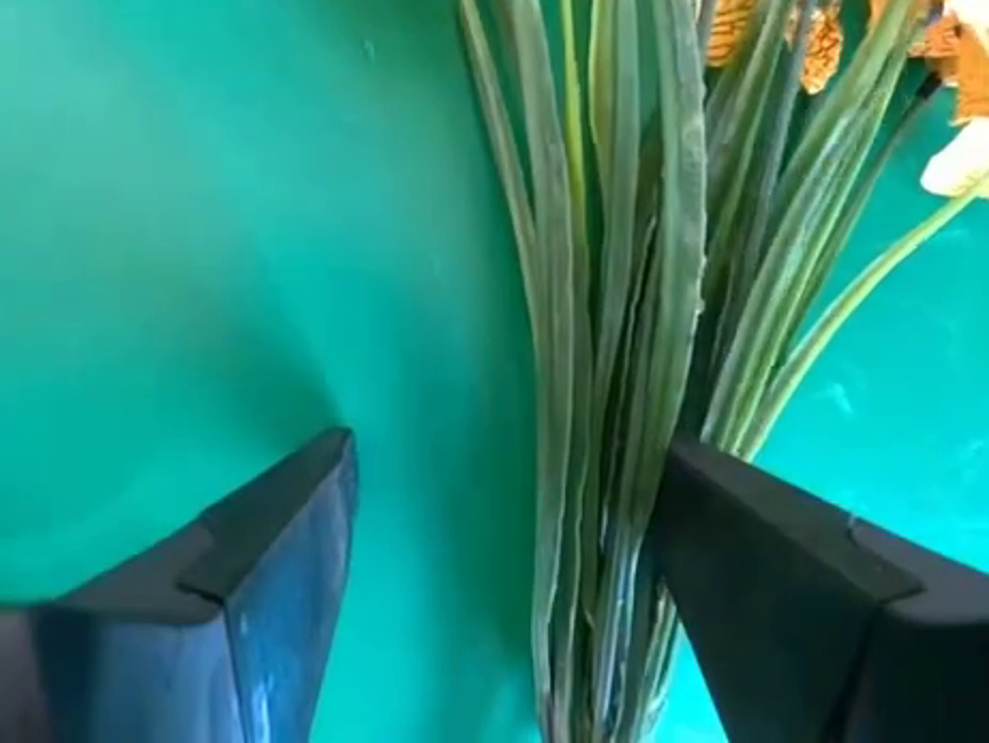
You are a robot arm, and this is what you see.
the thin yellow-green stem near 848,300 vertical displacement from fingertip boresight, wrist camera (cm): up by 2.3
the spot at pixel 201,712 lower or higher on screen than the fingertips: lower
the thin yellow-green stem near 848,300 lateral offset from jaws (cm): right by 6.2
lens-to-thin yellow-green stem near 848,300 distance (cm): 11.7
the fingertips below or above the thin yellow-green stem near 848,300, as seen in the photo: below
